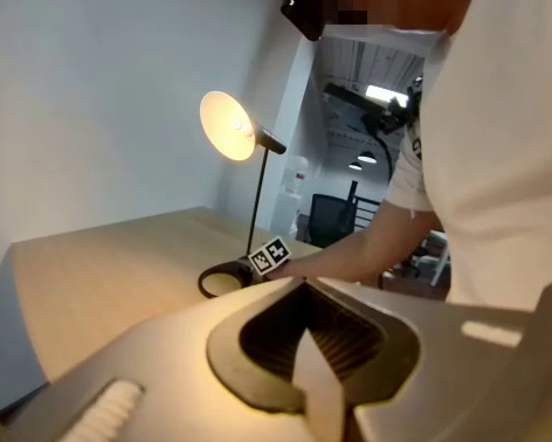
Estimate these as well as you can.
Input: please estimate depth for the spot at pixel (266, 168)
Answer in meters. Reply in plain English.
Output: About 1.26 m from the camera.
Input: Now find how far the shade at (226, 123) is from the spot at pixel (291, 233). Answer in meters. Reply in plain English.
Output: They're about 1.70 m apart.
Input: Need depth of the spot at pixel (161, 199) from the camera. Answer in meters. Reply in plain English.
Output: Its depth is about 0.79 m.
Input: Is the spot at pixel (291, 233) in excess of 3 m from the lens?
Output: Nope
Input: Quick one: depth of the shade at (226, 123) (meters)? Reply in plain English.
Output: 0.31 m or so.
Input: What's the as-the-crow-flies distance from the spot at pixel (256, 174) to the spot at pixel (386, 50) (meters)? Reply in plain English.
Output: It comes to 2.21 m.
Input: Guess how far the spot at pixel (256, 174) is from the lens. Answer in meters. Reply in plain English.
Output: It's roughly 1.22 m from the lens.
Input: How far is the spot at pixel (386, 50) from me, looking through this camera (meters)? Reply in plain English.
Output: Maybe 1.27 m.
